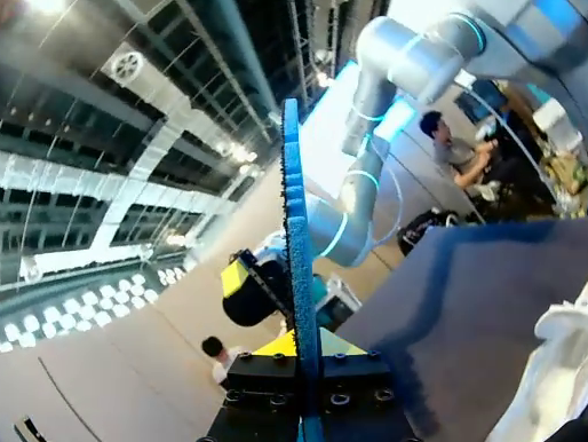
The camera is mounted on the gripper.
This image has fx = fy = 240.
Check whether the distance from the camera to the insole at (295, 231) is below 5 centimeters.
No.
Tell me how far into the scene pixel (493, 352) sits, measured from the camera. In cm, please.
26.2 centimeters, roughly.
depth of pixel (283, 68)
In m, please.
It's 5.670 meters away.
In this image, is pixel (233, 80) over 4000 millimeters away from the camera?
Yes.
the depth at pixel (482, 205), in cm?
Its depth is about 167.7 centimeters.
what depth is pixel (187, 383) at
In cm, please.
It's about 164.8 centimeters away.
